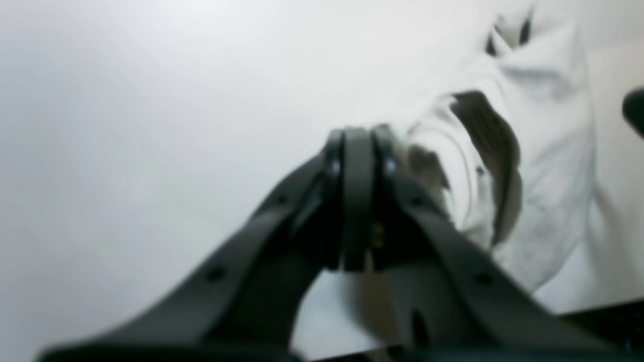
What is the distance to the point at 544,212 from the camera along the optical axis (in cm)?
21.5

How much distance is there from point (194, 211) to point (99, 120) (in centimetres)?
5.6

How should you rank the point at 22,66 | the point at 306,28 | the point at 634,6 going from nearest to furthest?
the point at 22,66
the point at 306,28
the point at 634,6

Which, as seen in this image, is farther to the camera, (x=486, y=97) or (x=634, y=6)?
(x=634, y=6)

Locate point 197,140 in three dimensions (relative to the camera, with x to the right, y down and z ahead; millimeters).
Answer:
(-59, -20, 169)

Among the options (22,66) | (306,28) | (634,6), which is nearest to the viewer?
(22,66)

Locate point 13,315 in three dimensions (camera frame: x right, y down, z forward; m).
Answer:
(-0.121, 0.053, 0.144)

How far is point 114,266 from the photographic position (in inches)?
6.20

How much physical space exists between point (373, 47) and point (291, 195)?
0.154 meters

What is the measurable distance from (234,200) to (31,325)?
0.093 meters

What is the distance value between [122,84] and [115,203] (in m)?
0.052

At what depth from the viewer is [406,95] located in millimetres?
225

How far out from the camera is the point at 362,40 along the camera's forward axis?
0.206m

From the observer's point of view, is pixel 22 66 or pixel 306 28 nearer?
pixel 22 66

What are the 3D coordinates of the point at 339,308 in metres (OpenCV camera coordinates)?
(0.012, 0.079, 0.214)

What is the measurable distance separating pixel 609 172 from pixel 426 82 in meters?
0.292

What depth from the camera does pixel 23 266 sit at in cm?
14.4

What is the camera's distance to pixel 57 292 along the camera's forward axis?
0.149 meters

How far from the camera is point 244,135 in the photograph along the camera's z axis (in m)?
0.179

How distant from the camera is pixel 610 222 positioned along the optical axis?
360mm

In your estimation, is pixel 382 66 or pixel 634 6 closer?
pixel 382 66

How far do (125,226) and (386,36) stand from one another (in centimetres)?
18.2

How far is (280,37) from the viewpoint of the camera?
18.3cm
